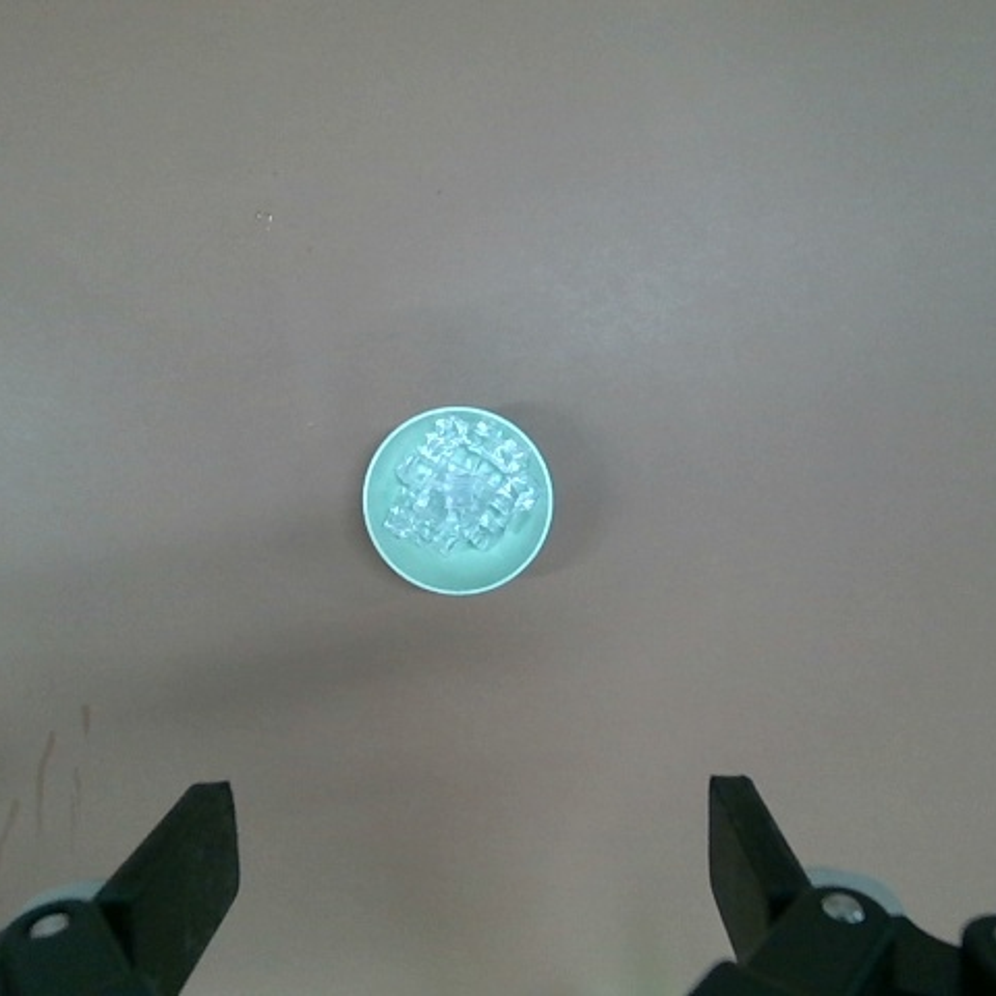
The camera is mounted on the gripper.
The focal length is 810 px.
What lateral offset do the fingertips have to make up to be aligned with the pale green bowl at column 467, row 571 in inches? left 1.1 inches
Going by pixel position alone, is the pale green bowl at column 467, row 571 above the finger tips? yes
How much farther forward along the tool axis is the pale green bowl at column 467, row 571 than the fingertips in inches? ~17.1 inches
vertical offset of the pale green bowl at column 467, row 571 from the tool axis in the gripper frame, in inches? down 1.7 inches
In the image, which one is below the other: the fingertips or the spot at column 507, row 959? the spot at column 507, row 959
